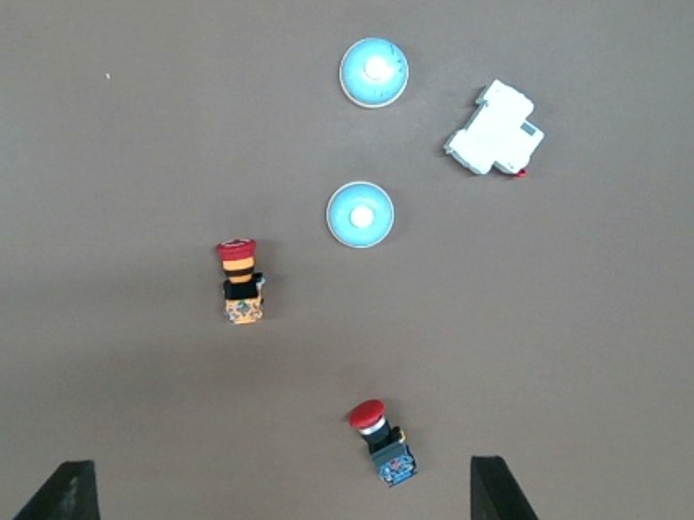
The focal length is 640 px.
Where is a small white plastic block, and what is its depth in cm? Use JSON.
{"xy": [497, 138], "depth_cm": 57.4}
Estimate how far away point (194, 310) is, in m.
0.628
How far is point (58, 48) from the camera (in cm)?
60.4
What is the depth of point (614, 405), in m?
0.633
